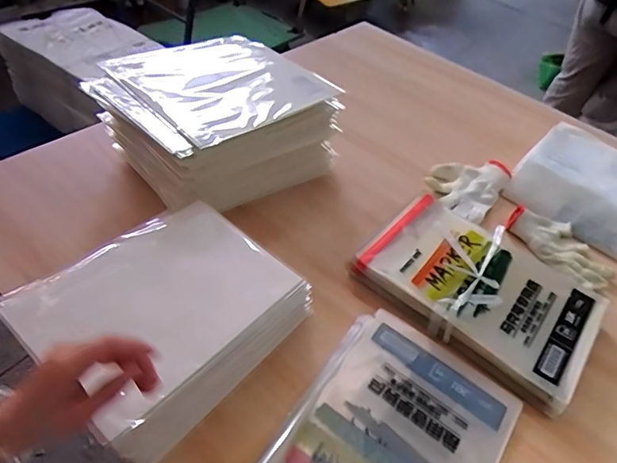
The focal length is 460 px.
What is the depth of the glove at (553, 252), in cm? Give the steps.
Endpoints: (511, 213), (611, 279)
Physical size ~ 21.0 cm
Apparent size = sqrt((611 - 511)**2 + (279 - 213)**2) = 120 px
Distance from the camera = focal length * physical size / apparent size = 460 * 21.0 / 120 = 80.5 cm
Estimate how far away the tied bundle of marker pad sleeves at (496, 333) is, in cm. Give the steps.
Endpoints: (388, 222), (586, 363)
Physical size ~ 36.8 cm
Apparent size = sqrt((586 - 388)**2 + (363 - 222)**2) = 243 px
Distance from the camera = focal length * physical size / apparent size = 460 * 36.8 / 243 = 69.7 cm
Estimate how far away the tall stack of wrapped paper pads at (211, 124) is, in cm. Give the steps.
Endpoints: (82, 90), (343, 90)
Physical size ~ 46.2 cm
Apparent size = 343 - 82 = 261 px
Distance from the camera = focal length * physical size / apparent size = 460 * 46.2 / 261 = 81.4 cm
